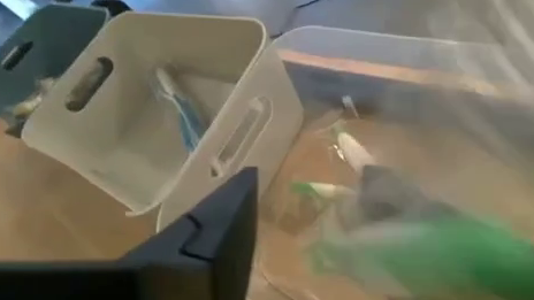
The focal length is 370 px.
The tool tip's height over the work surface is 0.112 m.
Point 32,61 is 0.049 m above the work surface.
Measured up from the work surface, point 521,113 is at 0.023 m.
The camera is 0.203 m above the work surface.
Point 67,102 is 0.064 m above the work surface.
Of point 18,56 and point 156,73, point 18,56 is higher.
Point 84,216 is 0.000 m above the work surface.
